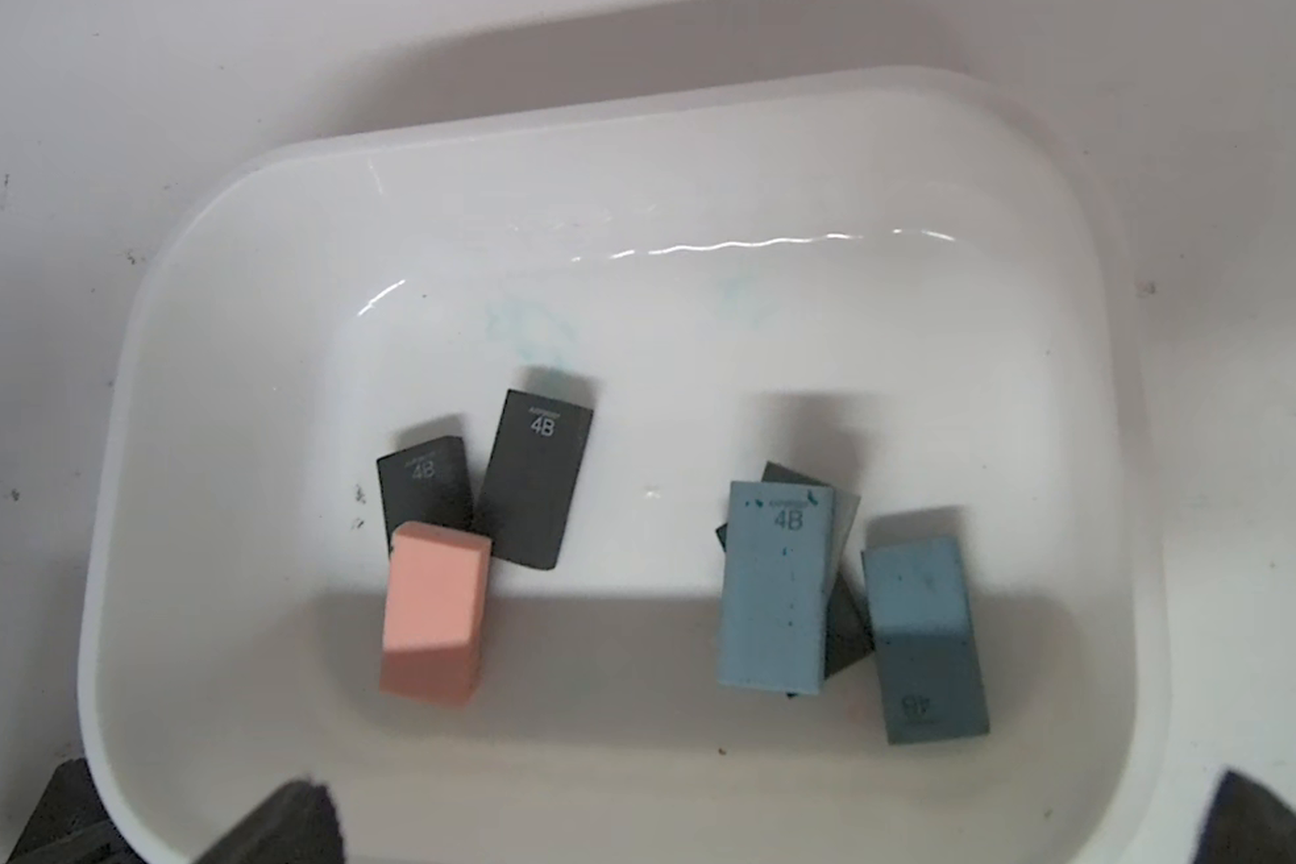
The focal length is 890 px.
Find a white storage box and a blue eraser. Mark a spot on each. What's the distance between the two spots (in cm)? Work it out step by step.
White storage box: pixel (815, 273), depth ≈ 25.4 cm
Blue eraser: pixel (912, 574), depth ≈ 22.4 cm
Gap in the image plane ≈ 7.6 cm
Depth gap = 25.4 − 22.4 = 3.0 cm
Distance = √(gap in the image plane² + depth gap²) = √(7.6² + 3.0²) = 8.2 cm
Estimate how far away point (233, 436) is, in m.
0.253
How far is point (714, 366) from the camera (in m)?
0.257
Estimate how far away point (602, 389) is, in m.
0.264
